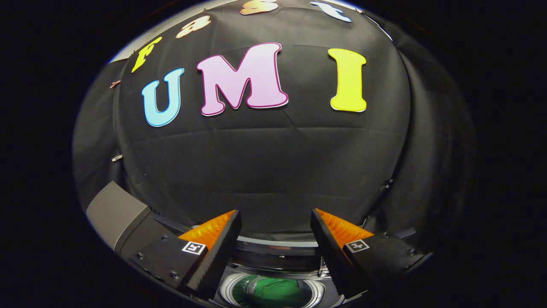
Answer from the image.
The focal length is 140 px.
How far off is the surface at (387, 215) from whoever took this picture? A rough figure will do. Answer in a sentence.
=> The surface at (387, 215) sits about 579 millimetres away.
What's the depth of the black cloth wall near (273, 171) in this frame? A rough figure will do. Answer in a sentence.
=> That's 599 millimetres.
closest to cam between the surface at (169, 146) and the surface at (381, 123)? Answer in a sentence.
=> The surface at (381, 123) is the nearer one.
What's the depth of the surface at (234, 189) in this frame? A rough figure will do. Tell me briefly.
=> Roughly 661 millimetres from the viewpoint.
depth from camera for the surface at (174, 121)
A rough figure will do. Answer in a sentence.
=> It's 511 millimetres away.
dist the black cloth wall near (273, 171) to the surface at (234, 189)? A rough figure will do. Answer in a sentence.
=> It's about 235 millimetres.
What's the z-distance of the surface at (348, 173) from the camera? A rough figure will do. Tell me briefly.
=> Maybe 583 millimetres.
